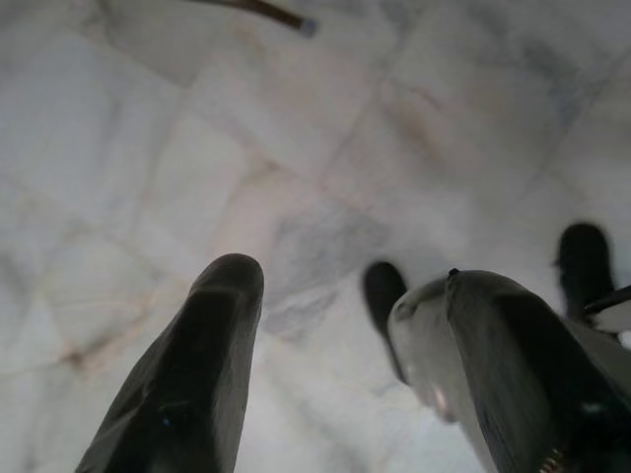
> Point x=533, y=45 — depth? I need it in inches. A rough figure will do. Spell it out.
Twenty-four inches
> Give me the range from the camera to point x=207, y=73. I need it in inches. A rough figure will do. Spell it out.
Twenty-seven inches
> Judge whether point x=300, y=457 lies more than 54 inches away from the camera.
No
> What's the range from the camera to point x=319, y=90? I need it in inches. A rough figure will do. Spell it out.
Twenty-five inches
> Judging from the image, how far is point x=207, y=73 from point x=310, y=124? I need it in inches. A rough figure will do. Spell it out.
Eight inches
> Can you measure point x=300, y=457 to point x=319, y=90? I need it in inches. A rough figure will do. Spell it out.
Twenty-four inches
